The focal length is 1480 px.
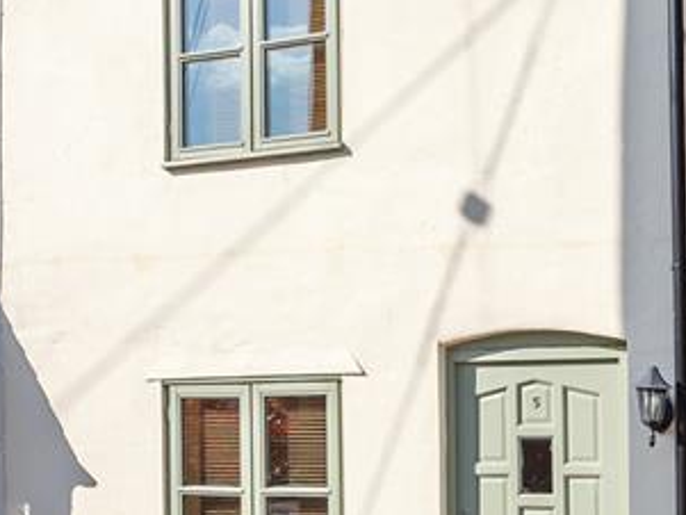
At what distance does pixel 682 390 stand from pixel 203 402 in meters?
3.21

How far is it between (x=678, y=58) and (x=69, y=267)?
4455 millimetres

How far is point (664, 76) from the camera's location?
837 cm

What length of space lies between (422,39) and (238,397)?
2.57 m

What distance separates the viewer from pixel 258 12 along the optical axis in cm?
963

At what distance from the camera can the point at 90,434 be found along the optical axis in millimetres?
10118

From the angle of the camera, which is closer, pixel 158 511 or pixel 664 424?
pixel 664 424

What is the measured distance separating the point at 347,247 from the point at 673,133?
7.08ft

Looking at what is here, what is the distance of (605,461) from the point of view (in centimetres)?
843

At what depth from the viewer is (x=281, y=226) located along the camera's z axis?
373 inches

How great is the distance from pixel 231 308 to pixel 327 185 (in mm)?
1046

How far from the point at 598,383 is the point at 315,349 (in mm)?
1809

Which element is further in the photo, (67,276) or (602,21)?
(67,276)

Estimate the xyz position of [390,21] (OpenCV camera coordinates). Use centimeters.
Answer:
(30, -147, 918)

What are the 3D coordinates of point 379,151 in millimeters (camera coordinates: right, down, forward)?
(227, -658, 9152)

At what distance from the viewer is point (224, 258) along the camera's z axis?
31.7ft

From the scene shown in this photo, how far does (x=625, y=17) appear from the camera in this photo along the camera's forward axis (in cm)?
848

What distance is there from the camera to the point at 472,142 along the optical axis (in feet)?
29.1

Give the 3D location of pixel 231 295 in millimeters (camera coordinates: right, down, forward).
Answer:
(-722, 241, 9622)

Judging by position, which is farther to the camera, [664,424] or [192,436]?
[192,436]

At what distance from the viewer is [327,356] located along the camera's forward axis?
9194 millimetres
